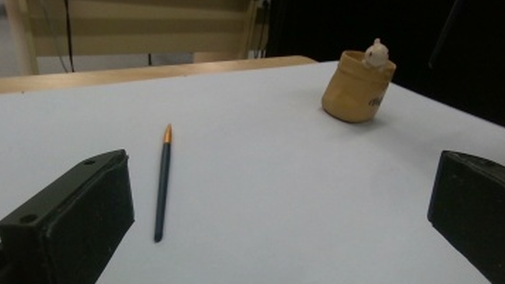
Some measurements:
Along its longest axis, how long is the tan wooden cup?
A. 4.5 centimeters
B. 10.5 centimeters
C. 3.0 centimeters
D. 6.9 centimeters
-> B.
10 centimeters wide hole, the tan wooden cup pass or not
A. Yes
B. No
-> A.
